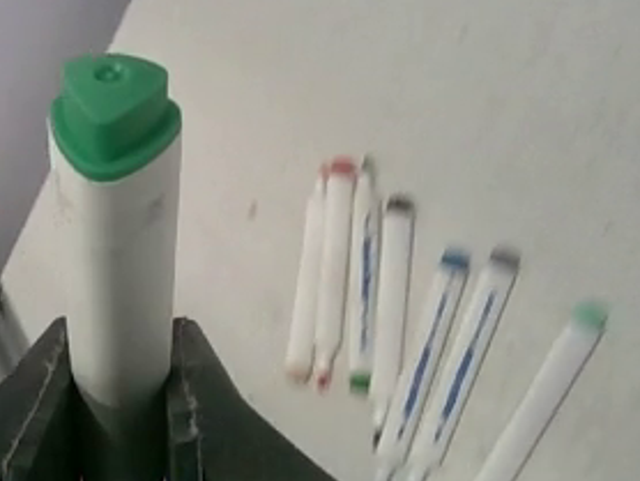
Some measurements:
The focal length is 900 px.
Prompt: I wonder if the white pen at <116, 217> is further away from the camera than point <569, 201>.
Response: no

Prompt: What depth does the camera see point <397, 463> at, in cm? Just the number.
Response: 39.5

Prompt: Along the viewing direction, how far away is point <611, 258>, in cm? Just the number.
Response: 35.6

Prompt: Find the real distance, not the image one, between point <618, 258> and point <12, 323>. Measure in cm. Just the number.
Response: 52.1

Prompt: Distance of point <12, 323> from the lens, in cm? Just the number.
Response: 72.2

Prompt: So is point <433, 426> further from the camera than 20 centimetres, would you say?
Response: yes

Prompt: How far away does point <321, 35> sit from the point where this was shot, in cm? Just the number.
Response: 50.3

